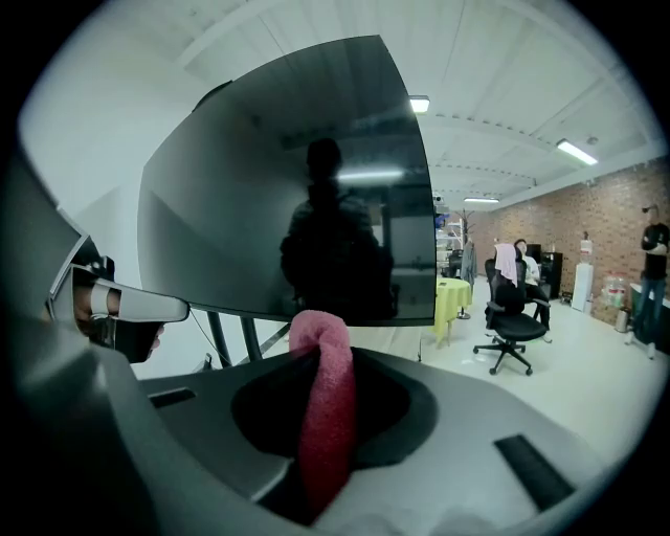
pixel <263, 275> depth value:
28.8 centimetres
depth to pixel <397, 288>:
23.8 centimetres
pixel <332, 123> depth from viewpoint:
22.6 centimetres
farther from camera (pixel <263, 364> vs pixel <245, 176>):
Pixel <245, 176>
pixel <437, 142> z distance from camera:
193.9 centimetres
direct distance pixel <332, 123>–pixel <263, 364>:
34.6 centimetres
